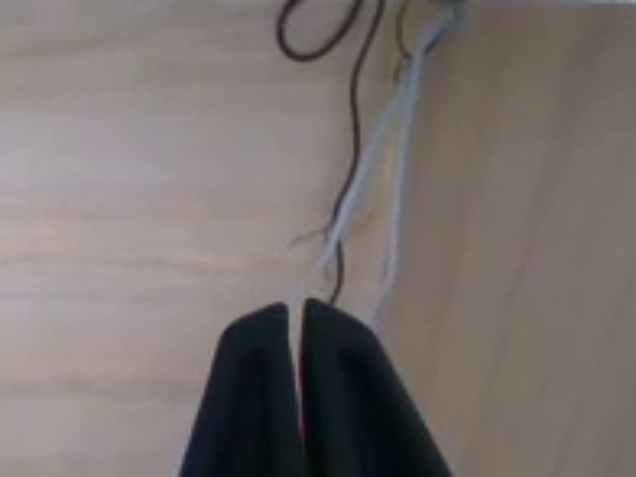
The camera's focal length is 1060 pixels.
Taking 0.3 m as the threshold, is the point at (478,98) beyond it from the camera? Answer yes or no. Yes.
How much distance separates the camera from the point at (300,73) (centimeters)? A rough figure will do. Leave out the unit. 87
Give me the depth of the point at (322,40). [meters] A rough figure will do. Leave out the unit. 0.85
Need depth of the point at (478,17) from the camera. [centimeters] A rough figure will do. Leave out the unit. 74
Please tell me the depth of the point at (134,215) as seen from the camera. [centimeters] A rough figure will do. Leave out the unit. 91
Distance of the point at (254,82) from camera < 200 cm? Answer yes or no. Yes.
